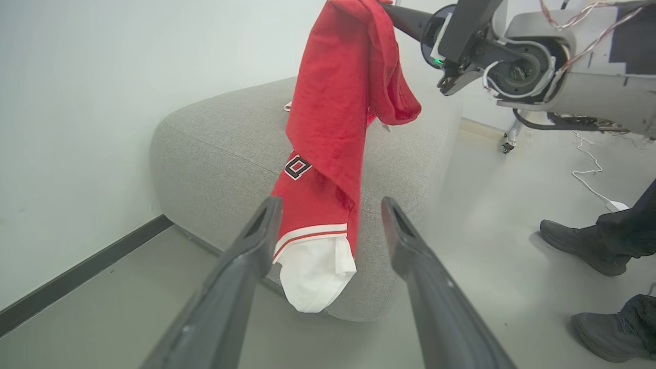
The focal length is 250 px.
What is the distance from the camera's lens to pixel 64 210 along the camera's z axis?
1.462 ft

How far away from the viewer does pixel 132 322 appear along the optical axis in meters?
0.48

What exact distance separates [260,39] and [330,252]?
2.188 feet

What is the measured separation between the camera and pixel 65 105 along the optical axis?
15.38 inches

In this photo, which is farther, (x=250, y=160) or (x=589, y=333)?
(x=589, y=333)

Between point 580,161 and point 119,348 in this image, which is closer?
point 119,348

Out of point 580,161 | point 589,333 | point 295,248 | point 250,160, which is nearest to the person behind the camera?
point 295,248

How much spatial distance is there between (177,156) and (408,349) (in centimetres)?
60.6

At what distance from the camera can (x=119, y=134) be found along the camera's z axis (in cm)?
48.5

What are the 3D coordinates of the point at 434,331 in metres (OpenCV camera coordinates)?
(0.033, 0.043, 0.078)

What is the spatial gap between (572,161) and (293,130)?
1.95m

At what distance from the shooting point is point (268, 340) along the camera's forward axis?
1.636ft

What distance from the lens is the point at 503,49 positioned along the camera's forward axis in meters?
0.20

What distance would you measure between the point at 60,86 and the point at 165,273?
0.41 metres

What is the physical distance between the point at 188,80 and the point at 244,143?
292mm

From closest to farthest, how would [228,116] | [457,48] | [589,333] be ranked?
[457,48] → [228,116] → [589,333]

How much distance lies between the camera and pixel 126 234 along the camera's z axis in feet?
1.90

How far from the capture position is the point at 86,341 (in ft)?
1.43

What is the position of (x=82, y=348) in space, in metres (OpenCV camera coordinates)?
(-0.454, 0.281, 0.427)

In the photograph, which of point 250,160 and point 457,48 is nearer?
point 457,48

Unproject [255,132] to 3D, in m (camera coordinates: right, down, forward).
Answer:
(-0.131, -0.113, 0.446)

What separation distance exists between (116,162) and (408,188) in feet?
1.89

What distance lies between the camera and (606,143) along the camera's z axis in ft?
6.16
